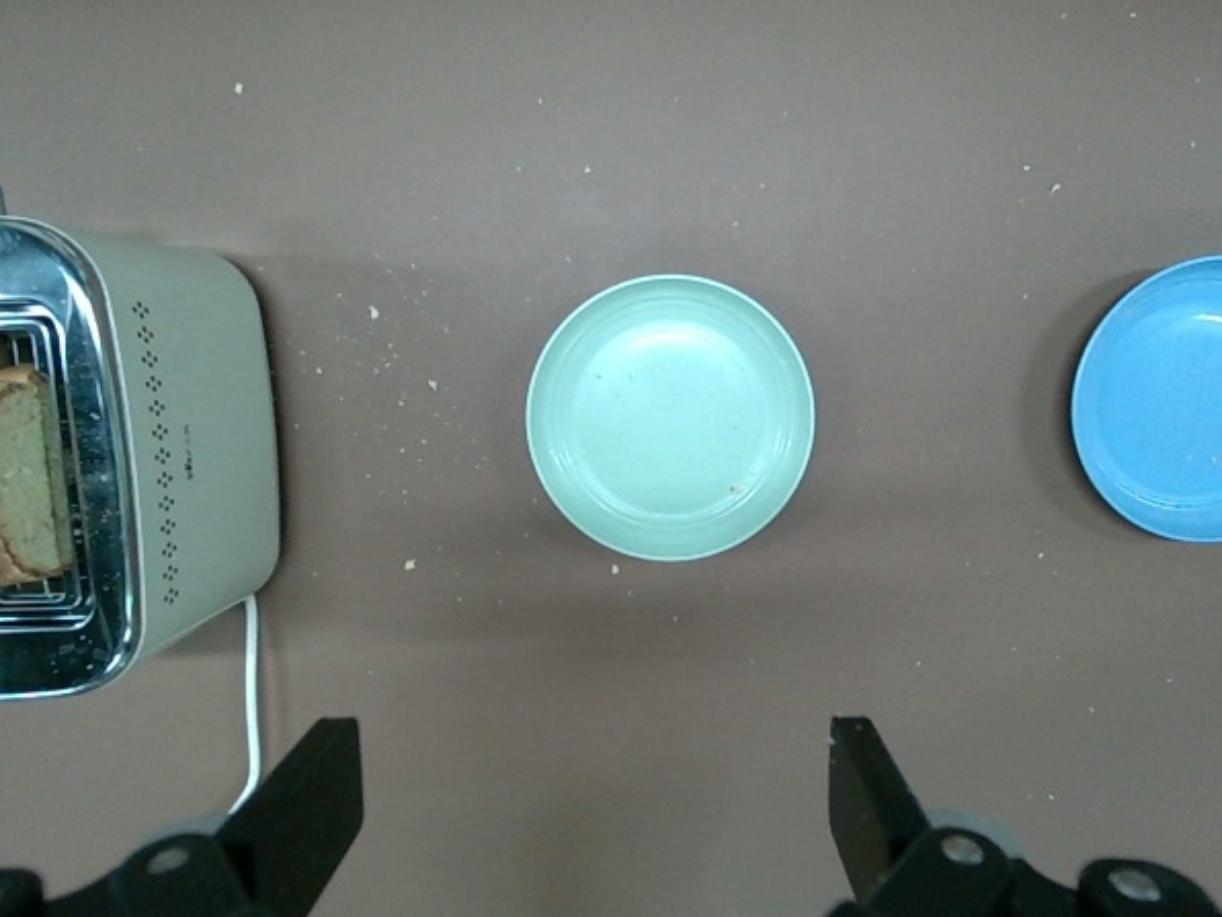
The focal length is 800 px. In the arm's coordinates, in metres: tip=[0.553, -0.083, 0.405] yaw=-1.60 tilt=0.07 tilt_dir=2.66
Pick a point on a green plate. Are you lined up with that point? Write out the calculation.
Green plate: pixel (671, 417)
Going straight down, the gripper lands at: (651, 435)
Error right in the picture: about 0.015 m
Error up in the picture: about 0.012 m
Picture right, in the arm's axes = (cos(yaw), sin(yaw)) = (cos(-1.60), sin(-1.60)) = (-0.029, -1.000)
Picture up, in the arm's axes = (-sin(yaw), cos(yaw)) = (1.000, -0.029)
Move = error right * picture right + error up * picture up = 0.015 * (-0.029, -1.000) + 0.012 * (1.000, -0.029) = (0.012, -0.015) m
Target = tip + move = (0.553, -0.083) + (0.012, -0.015) = (0.565, -0.098) m
Length of the move = sqrt(0.012^2 + (-0.015)^2) = 0.019 m
Lined up (within 0.02 m)? 0.019 < 0.02, so yes
